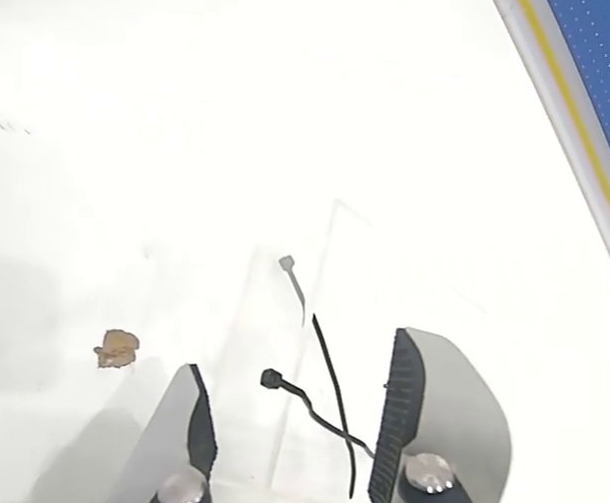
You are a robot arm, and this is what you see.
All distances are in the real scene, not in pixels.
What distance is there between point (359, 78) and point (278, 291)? Approximately 0.120m.
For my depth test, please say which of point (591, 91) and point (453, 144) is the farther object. Point (591, 91) lies farther out.
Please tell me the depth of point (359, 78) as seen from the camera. Somewhere near 0.248m.
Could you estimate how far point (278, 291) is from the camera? I'd say 0.188m.
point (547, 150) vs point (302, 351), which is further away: Farther: point (547, 150)
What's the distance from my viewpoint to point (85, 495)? 0.128m or so.
